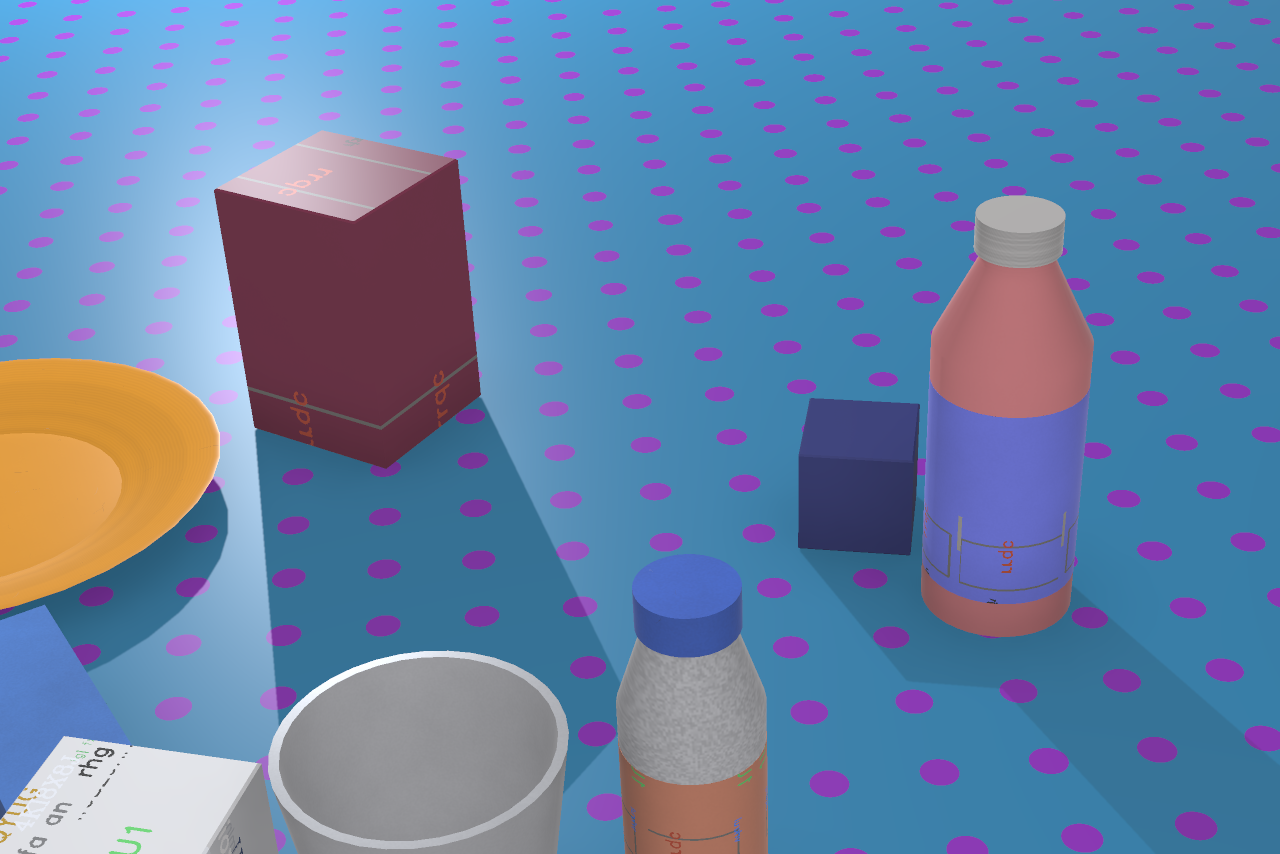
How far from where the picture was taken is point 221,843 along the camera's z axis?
532 mm

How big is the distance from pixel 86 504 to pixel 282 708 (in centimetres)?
16.8

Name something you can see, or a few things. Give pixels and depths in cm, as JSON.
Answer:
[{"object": "cube", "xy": [858, 476], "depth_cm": 74.0}, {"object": "bottle", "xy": [691, 716], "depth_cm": 52.4}]

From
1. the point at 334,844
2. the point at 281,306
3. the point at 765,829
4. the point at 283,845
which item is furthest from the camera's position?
the point at 281,306

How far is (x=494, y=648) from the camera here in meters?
0.716

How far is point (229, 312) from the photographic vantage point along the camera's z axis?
958 mm

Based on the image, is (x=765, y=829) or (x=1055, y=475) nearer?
(x=765, y=829)

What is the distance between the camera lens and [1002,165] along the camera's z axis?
1.071 metres

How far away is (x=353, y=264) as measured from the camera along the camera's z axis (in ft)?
2.547

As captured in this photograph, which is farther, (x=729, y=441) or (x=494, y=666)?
(x=729, y=441)

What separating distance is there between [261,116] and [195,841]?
0.730 metres

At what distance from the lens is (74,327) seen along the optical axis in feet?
3.121

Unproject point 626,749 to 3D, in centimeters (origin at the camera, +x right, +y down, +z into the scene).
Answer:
(-0.4, 9.1, 54.0)

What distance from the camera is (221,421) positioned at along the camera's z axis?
86.7 cm

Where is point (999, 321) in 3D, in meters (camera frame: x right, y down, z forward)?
(0.122, -0.036, 0.651)

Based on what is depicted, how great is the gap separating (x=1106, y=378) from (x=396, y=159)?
0.331m

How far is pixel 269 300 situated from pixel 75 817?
321 mm

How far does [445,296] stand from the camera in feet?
2.730
